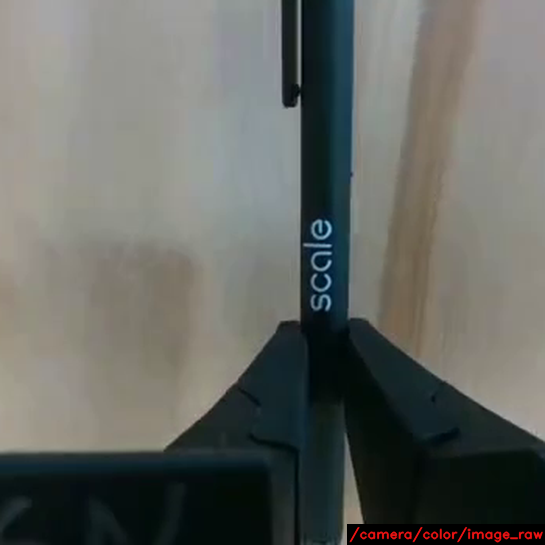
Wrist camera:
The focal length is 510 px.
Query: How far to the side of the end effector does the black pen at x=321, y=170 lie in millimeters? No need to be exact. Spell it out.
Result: left by four millimetres
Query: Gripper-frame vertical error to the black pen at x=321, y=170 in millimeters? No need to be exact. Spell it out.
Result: up by forty millimetres
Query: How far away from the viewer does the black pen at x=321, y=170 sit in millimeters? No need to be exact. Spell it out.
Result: ninety-two millimetres
